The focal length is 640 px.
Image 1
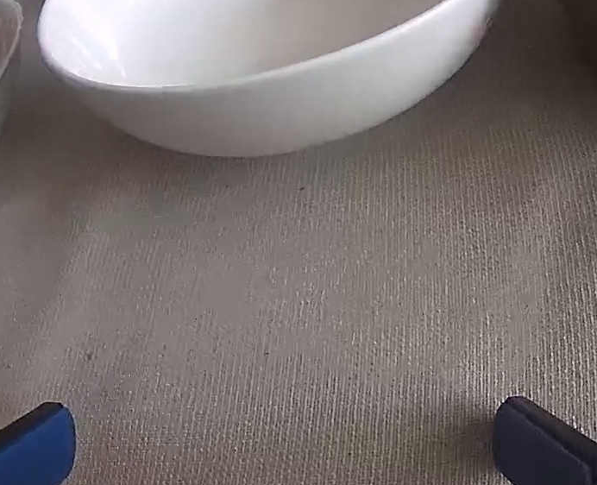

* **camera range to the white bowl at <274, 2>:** 10.1 inches
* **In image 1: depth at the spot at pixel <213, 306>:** 7.9 inches
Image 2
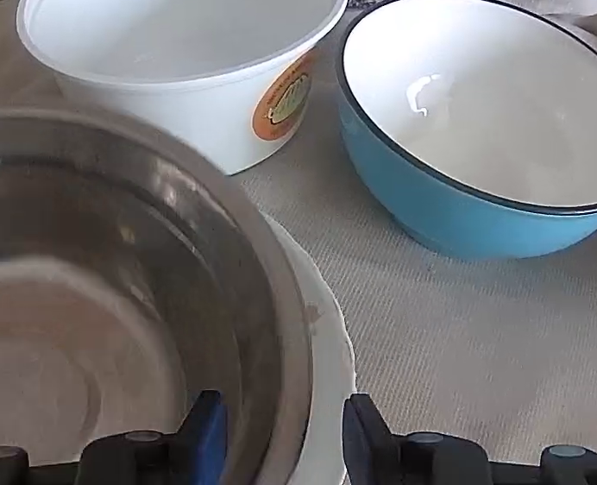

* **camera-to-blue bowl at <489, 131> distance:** 12.5 inches
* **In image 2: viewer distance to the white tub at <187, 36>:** 13.7 inches
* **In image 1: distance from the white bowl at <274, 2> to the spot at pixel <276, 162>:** 3.0 inches
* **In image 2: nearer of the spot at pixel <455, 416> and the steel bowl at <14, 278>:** The steel bowl at <14, 278>
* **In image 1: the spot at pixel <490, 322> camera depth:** 6.9 inches
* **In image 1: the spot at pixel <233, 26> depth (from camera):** 10.0 inches
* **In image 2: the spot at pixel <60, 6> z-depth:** 11.0 inches
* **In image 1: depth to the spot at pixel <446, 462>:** 6.2 inches
